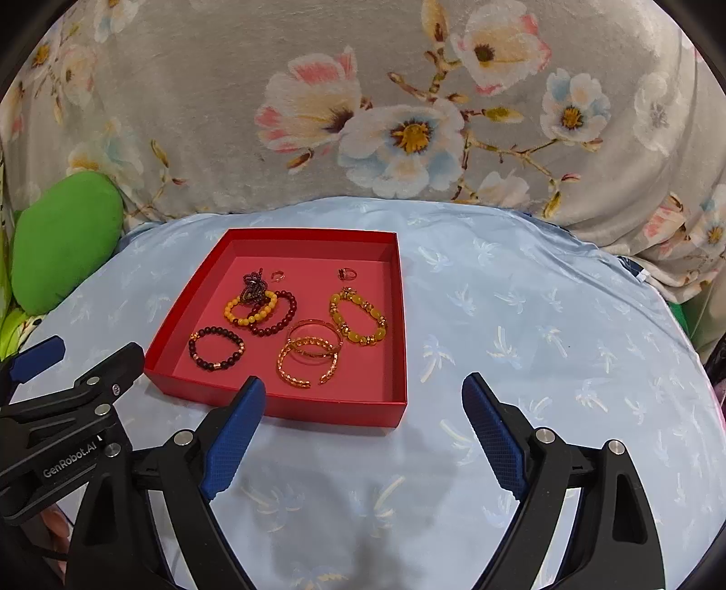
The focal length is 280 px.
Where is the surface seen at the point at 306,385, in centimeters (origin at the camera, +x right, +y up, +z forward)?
(-5.4, -7.3, 24.7)

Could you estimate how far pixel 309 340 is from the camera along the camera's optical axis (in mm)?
284

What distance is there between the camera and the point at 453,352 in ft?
0.926

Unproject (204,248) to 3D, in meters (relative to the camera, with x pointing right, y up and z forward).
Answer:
(-0.256, 0.091, 0.392)

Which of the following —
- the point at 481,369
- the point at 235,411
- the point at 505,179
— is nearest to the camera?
the point at 235,411

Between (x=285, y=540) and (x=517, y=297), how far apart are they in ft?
1.263

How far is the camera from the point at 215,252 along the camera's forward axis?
0.328 meters

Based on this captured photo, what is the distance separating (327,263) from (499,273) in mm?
248

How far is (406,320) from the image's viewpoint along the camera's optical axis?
312mm

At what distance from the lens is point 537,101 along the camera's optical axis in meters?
0.310

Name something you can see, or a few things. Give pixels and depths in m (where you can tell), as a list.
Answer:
- blue cloth (544, 339): 0.298 m
- shallow red box (181, 313): 0.264 m
- dark red bead bracelet (279, 317)
- amber bracelet (359, 317)
- grey floral blanket (226, 113): 0.344 m
- beaded charm (255, 286): 0.329 m

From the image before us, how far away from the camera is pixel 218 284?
343mm

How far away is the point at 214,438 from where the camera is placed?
0.228 feet

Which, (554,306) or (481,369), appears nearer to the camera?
(481,369)

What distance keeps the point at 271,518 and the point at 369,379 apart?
0.509ft

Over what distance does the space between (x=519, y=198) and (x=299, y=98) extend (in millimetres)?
452

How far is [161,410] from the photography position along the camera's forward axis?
208 millimetres

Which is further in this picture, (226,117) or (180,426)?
(226,117)
